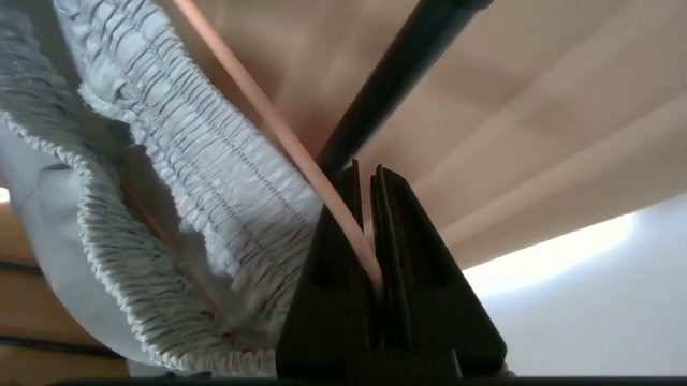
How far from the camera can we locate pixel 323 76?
0.580 metres

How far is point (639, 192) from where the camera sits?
616 millimetres

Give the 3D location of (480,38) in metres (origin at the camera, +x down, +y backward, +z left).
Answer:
(-0.220, -0.507, -0.208)

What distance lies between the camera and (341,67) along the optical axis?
1.838ft

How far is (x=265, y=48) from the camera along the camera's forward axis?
1.778 ft

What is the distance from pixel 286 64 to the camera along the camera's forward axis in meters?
0.568

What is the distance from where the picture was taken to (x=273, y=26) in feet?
1.652

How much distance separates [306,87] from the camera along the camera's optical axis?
1.999 ft

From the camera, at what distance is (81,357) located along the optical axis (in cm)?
75.4

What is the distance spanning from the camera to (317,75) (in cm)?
58.0
